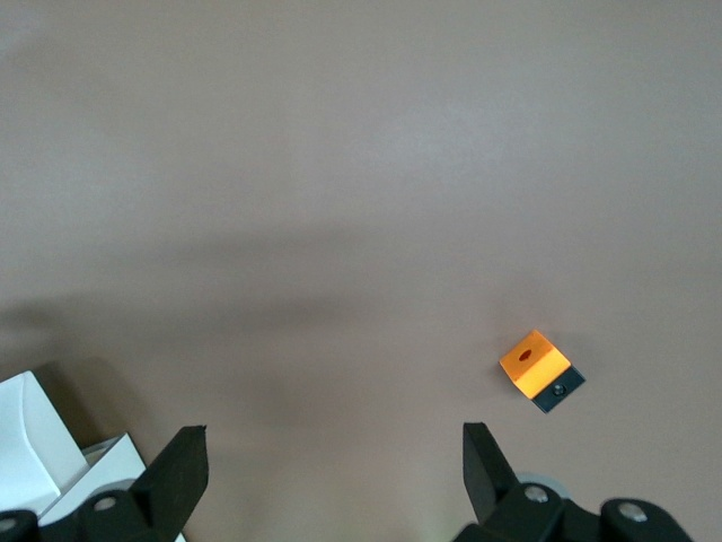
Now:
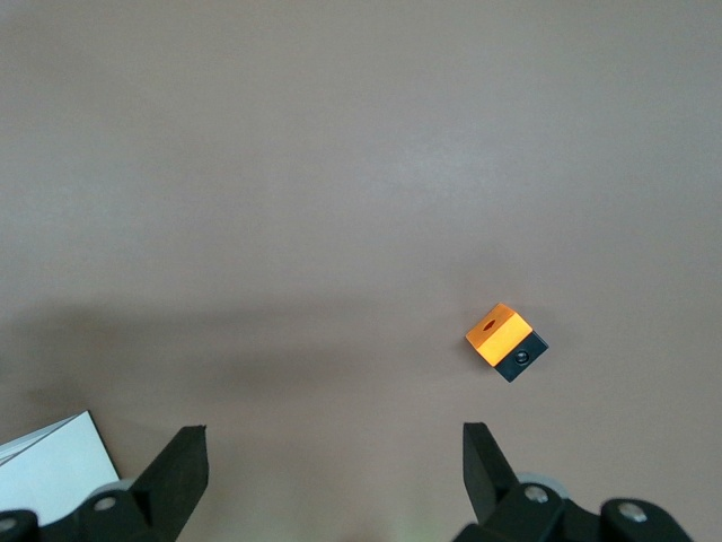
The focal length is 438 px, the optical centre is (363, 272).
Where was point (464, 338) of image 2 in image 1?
[497, 363]
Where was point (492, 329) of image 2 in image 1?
[529, 361]
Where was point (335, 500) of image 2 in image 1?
[369, 513]
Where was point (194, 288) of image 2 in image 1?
[228, 315]
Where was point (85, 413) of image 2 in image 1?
[125, 436]
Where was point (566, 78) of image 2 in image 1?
[614, 101]
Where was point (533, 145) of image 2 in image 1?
[575, 171]
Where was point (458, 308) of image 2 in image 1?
[493, 335]
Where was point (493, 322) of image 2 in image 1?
[529, 352]
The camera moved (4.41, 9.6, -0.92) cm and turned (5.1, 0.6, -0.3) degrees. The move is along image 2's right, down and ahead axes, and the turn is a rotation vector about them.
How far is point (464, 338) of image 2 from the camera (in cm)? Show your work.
In image 1: (497, 363)
Lens distortion: small
Without the rotation = (497, 363) rotated by (-5.1, -0.6, 0.3) degrees = (494, 405)
Disparity in y = 405 - 338 = 67 px
Pixels from centre = 405 - 272 = 133 px
Depth = (focal length · move down - pixels from centre · move ahead) / disparity = (438 · 9.6 - 133 · (-0.92)) / 67 = (4204.8 - (-122.36)) / 67 = 4327.16 / 67 = 64.6 cm
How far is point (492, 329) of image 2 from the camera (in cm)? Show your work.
In image 1: (529, 361)
Lens distortion: small
Without the rotation = (529, 361) rotated by (-5.1, -0.6, 0.3) degrees = (527, 403)
Disparity in y = 403 - 329 = 74 px
Pixels from centre = 403 - 272 = 131 px
Depth = (focal length · move down - pixels from centre · move ahead) / disparity = (438 · 9.6 - 131 · (-0.92)) / 74 = (4204.8 - (-120.52)) / 74 = 4325.32 / 74 = 58.5 cm
